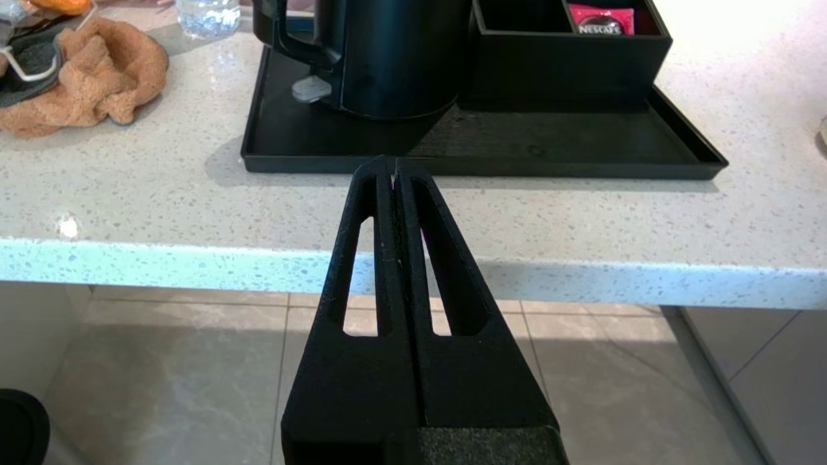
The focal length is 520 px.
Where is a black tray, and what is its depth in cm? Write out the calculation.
Location: (514, 138)
Edge pixels: (251, 109), (723, 158)
Apparent size = √((723 − 251)² + (158 − 109)²) = 475 px
Actual size ≈ 38.1 cm
Depth = focal length × actual size / apparent size = 520 × 38.1 / 475 = 41.7 cm
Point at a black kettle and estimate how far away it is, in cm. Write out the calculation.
Location: (383, 52)
Edge pixels: (254, 14), (470, 14)
Apparent size = 470 − 254 = 216 px
Actual size ≈ 17.4 cm
Depth = focal length × actual size / apparent size = 520 × 17.4 / 216 = 41.9 cm
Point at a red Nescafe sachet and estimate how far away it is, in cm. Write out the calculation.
Location: (598, 20)
Edge pixels: (573, 19), (634, 21)
Apparent size = √((634 − 573)² + (21 − 19)²) = 61 px
Actual size ≈ 5.8 cm
Depth = focal length × actual size / apparent size = 520 × 5.8 / 61 = 49.4 cm
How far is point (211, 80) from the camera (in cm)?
49.0
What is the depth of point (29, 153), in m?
0.404
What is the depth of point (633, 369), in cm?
127.2
